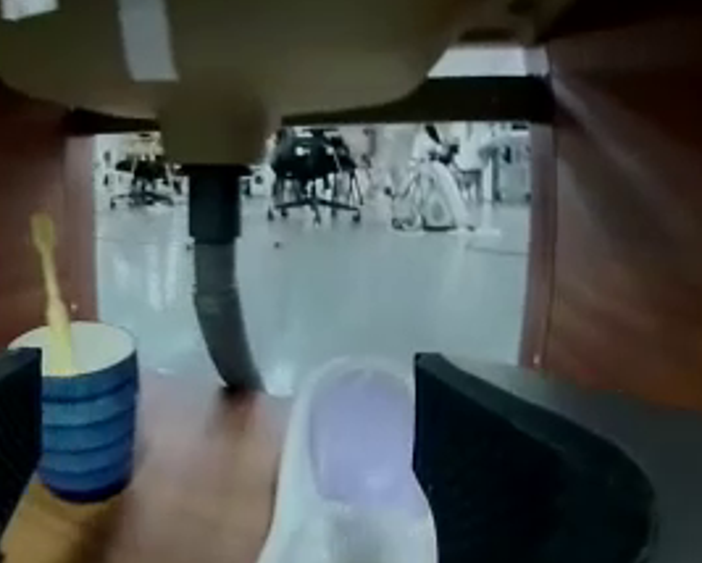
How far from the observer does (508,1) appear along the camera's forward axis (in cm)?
26.6

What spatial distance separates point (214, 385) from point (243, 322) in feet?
0.32

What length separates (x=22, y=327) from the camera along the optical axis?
362 millimetres

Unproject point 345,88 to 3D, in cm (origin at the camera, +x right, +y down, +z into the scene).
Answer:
(0.1, -11.0, 21.4)

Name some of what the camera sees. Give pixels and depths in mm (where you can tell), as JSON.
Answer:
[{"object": "grey drain pipe", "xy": [219, 274], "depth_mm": 260}, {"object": "mug", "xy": [88, 411], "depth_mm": 176}, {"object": "pouch", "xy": [351, 511]}, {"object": "yellow toothbrush", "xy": [48, 274], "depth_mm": 210}]

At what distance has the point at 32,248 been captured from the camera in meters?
0.36

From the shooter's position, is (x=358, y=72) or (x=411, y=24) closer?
(x=411, y=24)

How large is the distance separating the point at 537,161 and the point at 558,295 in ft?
0.44

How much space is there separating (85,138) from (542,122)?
0.54 meters

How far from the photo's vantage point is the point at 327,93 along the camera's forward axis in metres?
0.22

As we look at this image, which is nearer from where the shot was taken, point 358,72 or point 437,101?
point 358,72

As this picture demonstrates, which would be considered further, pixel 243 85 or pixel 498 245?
pixel 498 245

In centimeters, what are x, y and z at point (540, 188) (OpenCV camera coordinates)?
(19.7, -8.6, 40.6)

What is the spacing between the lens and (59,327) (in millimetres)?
204

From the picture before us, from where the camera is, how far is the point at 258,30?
150mm

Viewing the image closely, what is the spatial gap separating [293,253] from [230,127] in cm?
149.0

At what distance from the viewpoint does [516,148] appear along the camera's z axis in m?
4.29

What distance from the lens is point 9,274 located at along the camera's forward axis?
33.2 cm
